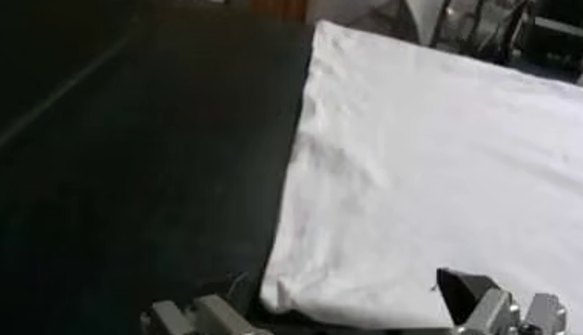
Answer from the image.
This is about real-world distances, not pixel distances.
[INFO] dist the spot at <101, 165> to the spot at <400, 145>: 22.5 cm
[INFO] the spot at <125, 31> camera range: 50.3 cm
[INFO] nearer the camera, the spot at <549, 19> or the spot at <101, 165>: the spot at <101, 165>
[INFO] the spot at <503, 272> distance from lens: 30.3 cm
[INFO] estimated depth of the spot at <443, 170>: 38.9 cm
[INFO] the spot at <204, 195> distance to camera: 31.7 cm
